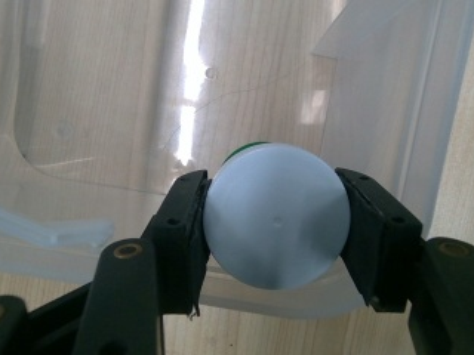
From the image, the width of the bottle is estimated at 4.0 centimeters.
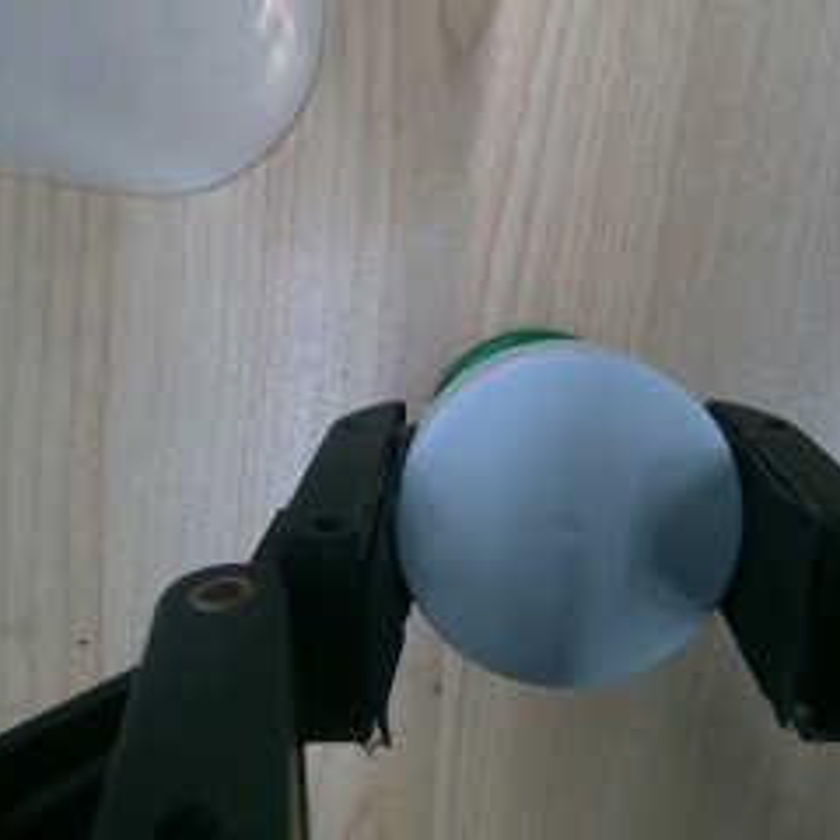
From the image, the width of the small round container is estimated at 3.9 centimeters.
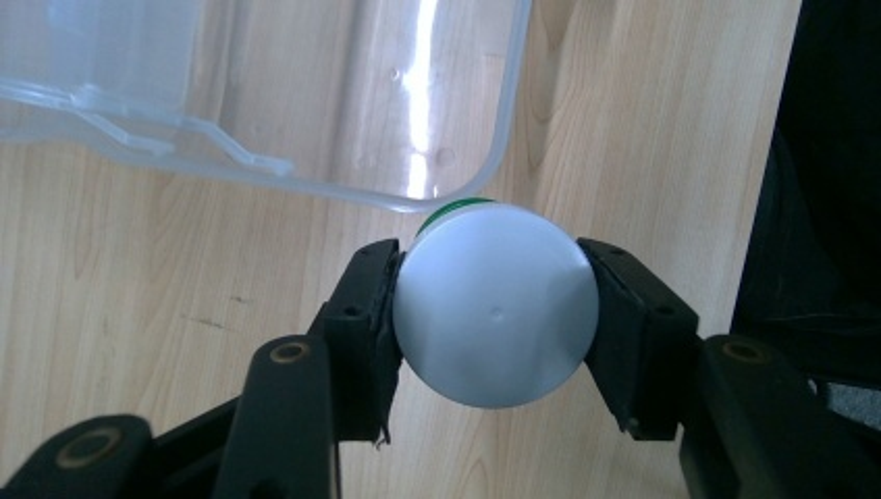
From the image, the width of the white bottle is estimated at 4.0 centimeters.
